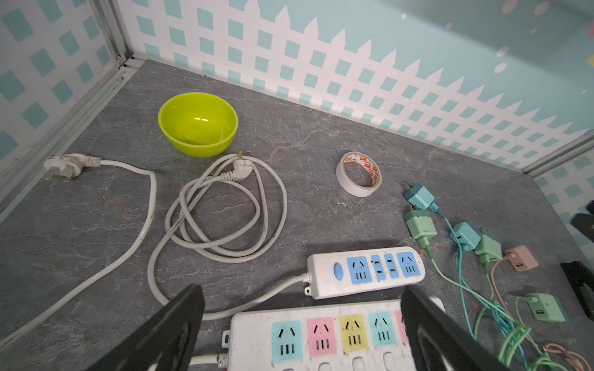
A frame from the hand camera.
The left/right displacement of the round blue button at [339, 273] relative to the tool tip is 5.4 cm right.
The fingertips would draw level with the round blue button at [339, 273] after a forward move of 13.6 cm.
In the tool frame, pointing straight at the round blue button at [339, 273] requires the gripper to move down.
